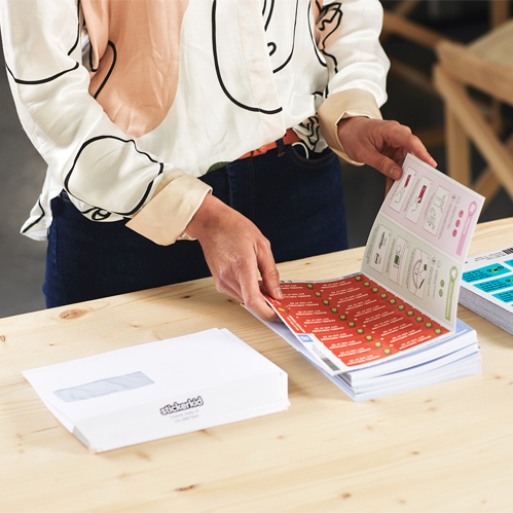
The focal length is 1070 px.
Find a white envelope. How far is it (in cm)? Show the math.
Pixel: (160, 389)
Edge pixels: (43, 401), (286, 376)
Span in pixels = sqrt((286 - 43)^2 + (401 - 376)^2) = 244 px
Real span ≈ 21.1 cm
Depth = focal length * real span / span in pixels = 1070 * 21.1 / 244 = 92.5 cm
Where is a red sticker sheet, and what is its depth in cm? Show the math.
Pixel: (353, 319)
Edge pixels: (268, 300), (445, 333)
Span in pixels = sqrt((445 - 268)^2 + (333 - 300)^2) = 180 px
Real span ≈ 17.3 cm
Depth = focal length * real span / span in pixels = 1070 * 17.3 / 180 = 102.8 cm
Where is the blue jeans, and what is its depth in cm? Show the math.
Pixel: (241, 186)
Edge pixels: (47, 272), (341, 188)
Span in pixels = sqrt((341 - 47)^2 + (272 - 188)^2) = 306 px
Real span ≈ 36.0 cm
Depth = focal length * real span / span in pixels = 1070 * 36.0 / 306 = 125.9 cm
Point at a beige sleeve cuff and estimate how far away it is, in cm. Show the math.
Pixel: (170, 208)
Edge pixels: (145, 236), (196, 178)
Span in pixels = sqrt((196 - 145)^2 + (236 - 178)^2) = 77 px
Real span ≈ 7.7 cm
Depth = focal length * real span / span in pixels = 1070 * 7.7 / 77 = 107.0 cm
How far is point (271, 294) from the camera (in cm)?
104.7
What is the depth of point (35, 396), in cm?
96.6
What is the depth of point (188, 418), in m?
0.910
